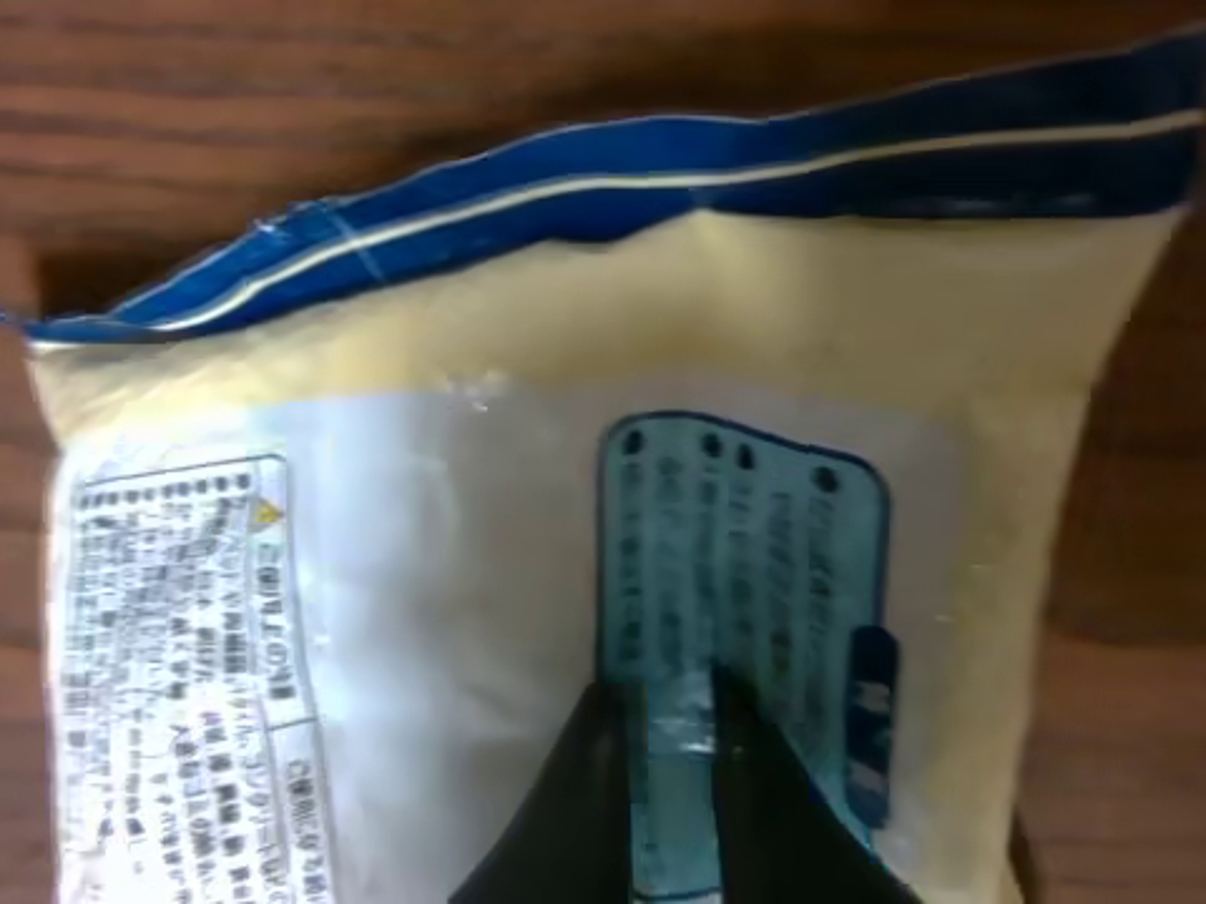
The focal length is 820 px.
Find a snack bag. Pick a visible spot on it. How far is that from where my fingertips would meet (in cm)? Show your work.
Where the fingertips would meet: at (639, 747), depth ≈ 9.5 cm
Snack bag: at (473, 327), depth ≈ 10.1 cm
Forward = object depth − fingertip depth = 10.1 − 9.5 = 0.6 cm
Right of the fingertips ≈ -2.0 cm
Down from the fingertips ≈ -5.0 cm
Straight-line distance = √(forward² + right² + down²) = √(0.6² + (-2.0)² + (-5.0)²) = 5.4 cm
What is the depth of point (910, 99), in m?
0.100
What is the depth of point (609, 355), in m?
0.100
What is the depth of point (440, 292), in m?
0.102
